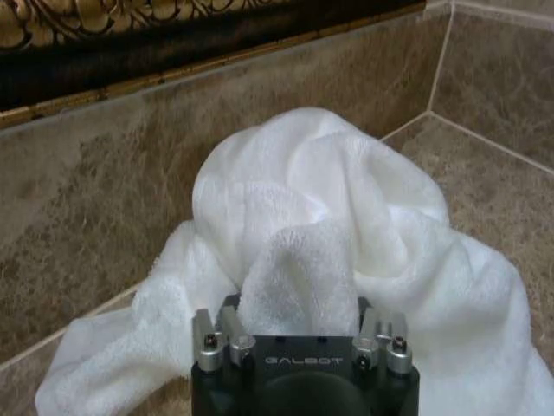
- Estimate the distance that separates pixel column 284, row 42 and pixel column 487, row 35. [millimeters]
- roughly 285 millimeters
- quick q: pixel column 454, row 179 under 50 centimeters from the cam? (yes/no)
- yes
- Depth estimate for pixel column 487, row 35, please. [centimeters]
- roughly 35.0 centimeters
